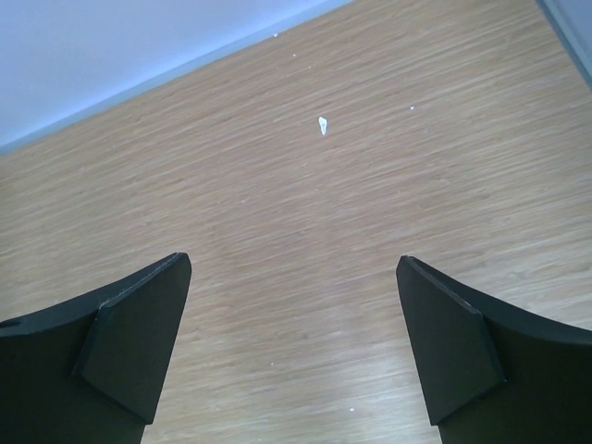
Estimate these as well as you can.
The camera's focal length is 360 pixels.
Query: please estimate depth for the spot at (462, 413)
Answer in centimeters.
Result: approx. 9.1 centimeters
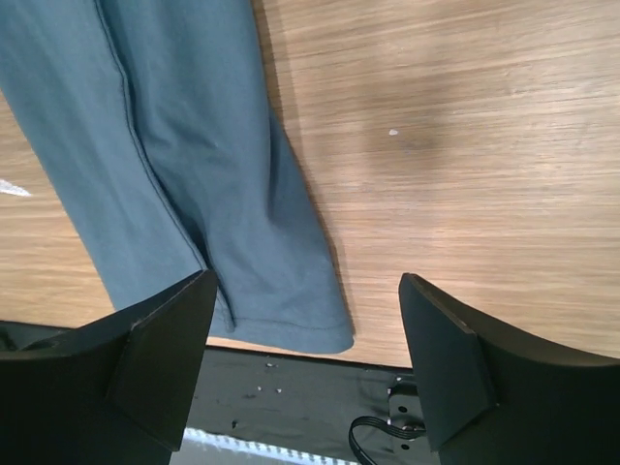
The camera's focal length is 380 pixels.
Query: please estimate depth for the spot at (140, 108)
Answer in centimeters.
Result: approx. 21.5 centimeters
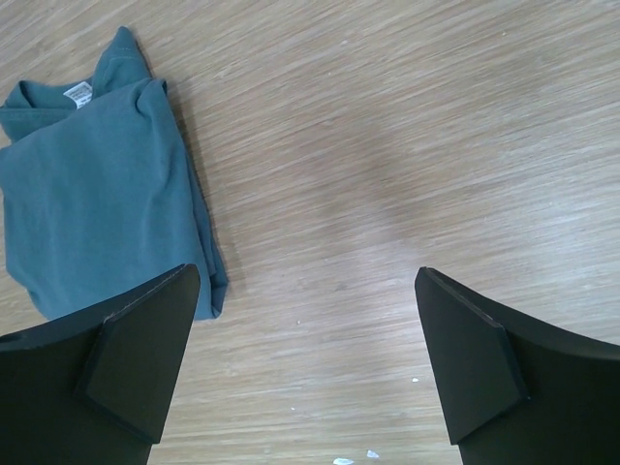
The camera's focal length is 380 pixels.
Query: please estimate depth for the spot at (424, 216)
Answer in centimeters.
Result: approx. 27.2 centimeters
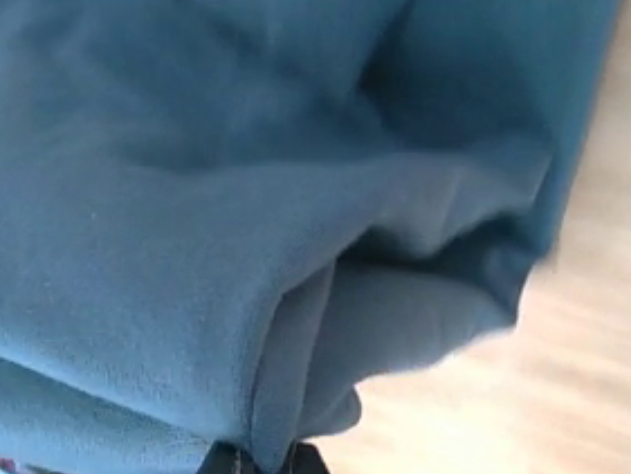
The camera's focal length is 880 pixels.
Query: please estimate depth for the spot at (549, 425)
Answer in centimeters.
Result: approx. 30.4 centimeters
